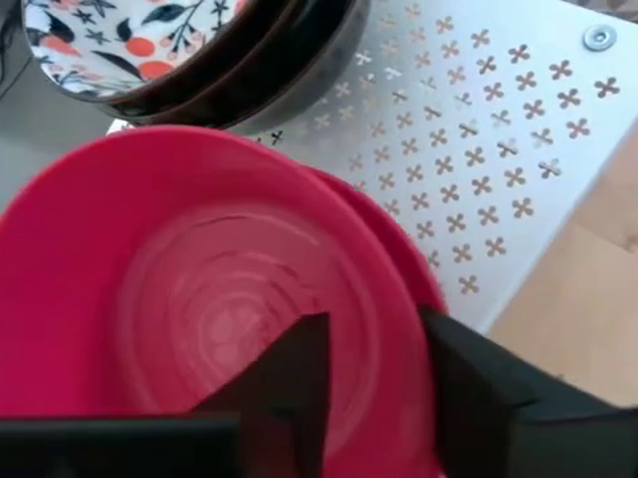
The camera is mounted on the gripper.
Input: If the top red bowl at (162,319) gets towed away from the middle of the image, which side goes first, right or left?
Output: left
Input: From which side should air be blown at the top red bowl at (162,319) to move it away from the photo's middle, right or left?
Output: right
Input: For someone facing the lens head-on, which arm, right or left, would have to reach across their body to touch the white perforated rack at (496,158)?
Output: right
